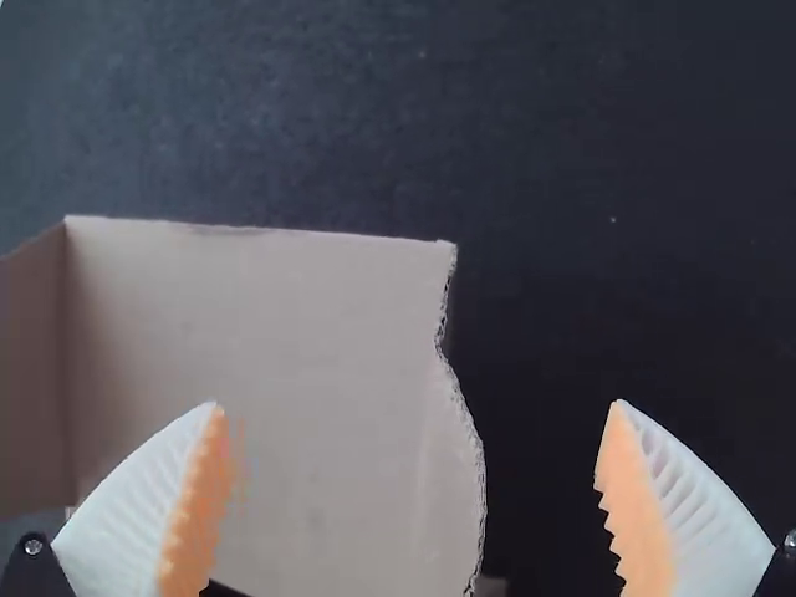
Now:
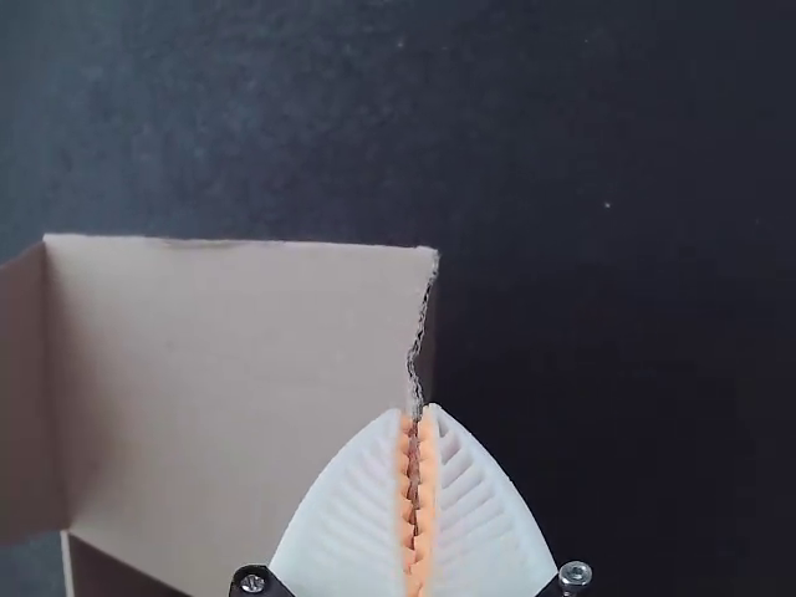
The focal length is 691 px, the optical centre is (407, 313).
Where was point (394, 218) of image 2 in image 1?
[408, 220]
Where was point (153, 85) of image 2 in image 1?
[175, 78]
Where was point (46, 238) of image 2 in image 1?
[67, 219]
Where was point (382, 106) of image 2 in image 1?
[401, 112]
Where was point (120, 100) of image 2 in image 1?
[141, 90]
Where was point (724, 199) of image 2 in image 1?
[722, 219]
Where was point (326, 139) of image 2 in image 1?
[345, 141]
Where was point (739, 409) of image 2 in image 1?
[726, 417]
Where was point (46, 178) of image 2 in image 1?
[62, 162]
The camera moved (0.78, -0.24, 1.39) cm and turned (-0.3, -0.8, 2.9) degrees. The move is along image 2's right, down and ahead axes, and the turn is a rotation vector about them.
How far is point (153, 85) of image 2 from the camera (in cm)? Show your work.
Same point in image 1: (175, 78)
Lens distortion: too large to triangulate
Depth by eye ≈ 36.1 cm
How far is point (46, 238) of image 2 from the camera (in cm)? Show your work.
Same point in image 1: (67, 219)
Lens distortion: too large to triangulate
Depth by eye ≈ 23.2 cm
